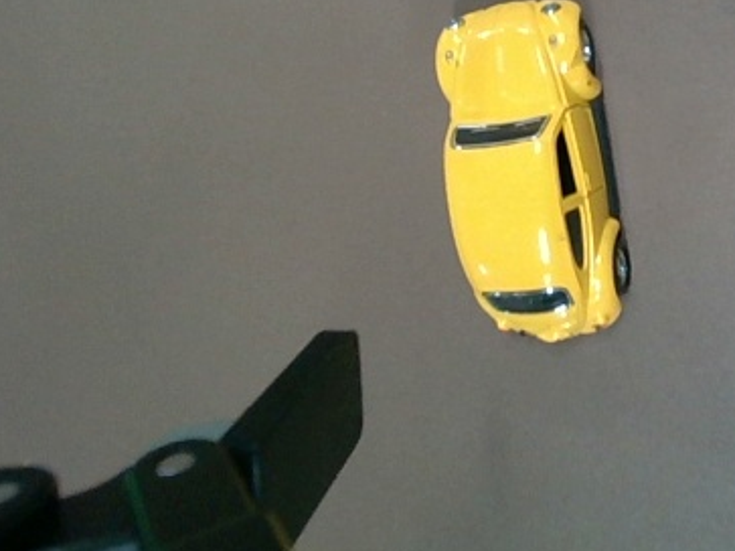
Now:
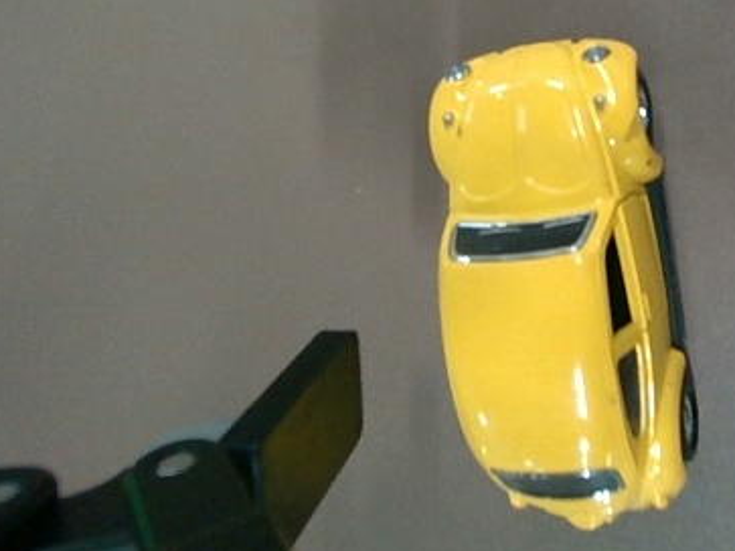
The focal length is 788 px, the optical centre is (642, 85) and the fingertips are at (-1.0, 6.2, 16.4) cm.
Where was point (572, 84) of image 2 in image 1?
[534, 29]
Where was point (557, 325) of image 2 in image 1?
[526, 191]
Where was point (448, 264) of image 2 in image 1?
[450, 151]
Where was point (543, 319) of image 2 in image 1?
[513, 184]
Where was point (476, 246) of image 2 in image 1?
[469, 139]
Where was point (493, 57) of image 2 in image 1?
[480, 12]
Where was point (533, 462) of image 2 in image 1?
[510, 285]
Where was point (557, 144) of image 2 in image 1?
[524, 71]
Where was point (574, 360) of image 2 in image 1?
[538, 214]
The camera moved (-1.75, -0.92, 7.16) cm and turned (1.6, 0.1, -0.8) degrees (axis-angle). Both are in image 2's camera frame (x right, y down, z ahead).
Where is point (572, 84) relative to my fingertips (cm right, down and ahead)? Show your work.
In image 1: (534, 29)
Lens distortion: small
Without the rotation = (534, 29) rotated by (-1.6, -0.1, 0.8) degrees = (533, 50)
Parallax in x = 533 - 572 = -39 px
Pixels from centre = 533 - 642 = -109 px
Depth = (focal length * move right - pixels from centre * move ahead) / parallax = (788 * (-1.75) - (-109) * 7.16) / (-39) = (-1379 - (-780.44)) / (-39) = -598.56 / (-39) = 15.3 cm
Right of the camera = (x - centre x) * depth / focal length = (572 - 642) * 15.3 / 788 = -1.4 cm
Down from the camera = (y - centre y) * depth / focal length = (84 - 85) * 15.3 / 788 = 0.0 cm
Offset = (right, down, depth) - fingertips = (-1.4, 0.0, 15.3) - (-1.0, 6.2, 16.4) = (-0.4, -6.2, -1.1) cm
Between the fingers? no
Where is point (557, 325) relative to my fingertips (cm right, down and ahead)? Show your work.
In image 1: (526, 191)
Lens distortion: small
Without the rotation = (526, 191) rotated by (-1.6, -0.1, 0.8) degrees = (522, 212)
Parallax in y = 212 - 325 = -113 px
Pixels from centre = 212 - 85 = 127 px
Depth = (focal length * move down - pixels from centre * move ahead) / parallax = (788 * (-0.92) - 127 * 7.16) / (-113) = (-724.96 - 909.32) / (-113) = -1634.28 / (-113) = 14.5 cm
Right of the camera = (x - centre x) * depth / focal length = (557 - 642) * 14.5 / 788 = -1.6 cm
Down from the camera = (y - centre y) * depth / focal length = (325 - 85) * 14.5 / 788 = 4.4 cm
Offset = (right, down, depth) - fingertips = (-1.6, 4.4, 14.5) - (-1.0, 6.2, 16.4) = (-0.6, -1.8, -1.9) cm
Between the fingers? no
